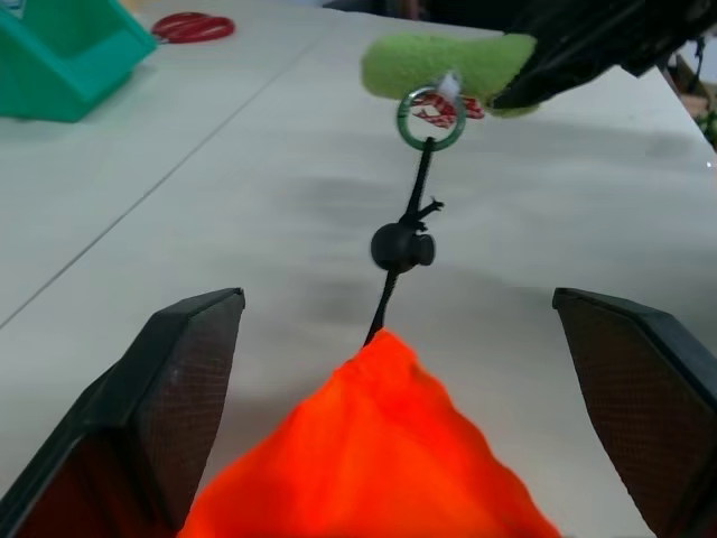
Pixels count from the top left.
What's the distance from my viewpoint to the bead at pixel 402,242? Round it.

About 0.16 m

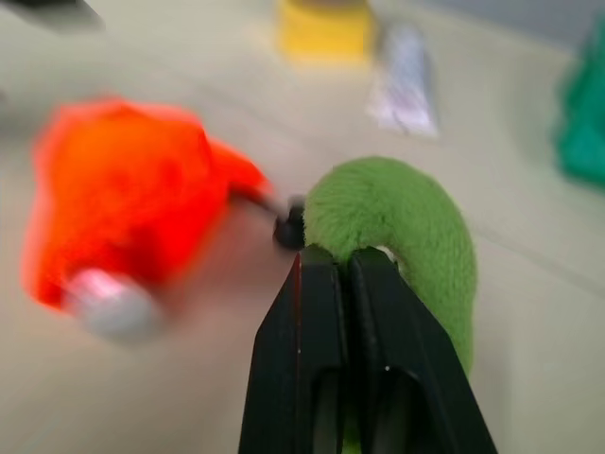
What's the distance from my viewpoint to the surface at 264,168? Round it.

About 0.26 m

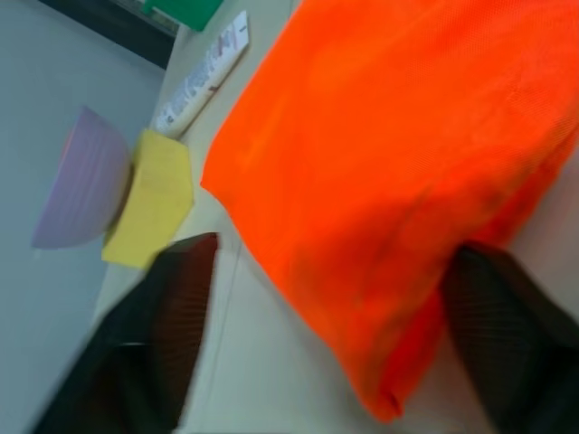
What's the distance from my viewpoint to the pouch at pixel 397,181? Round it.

About 0.09 m

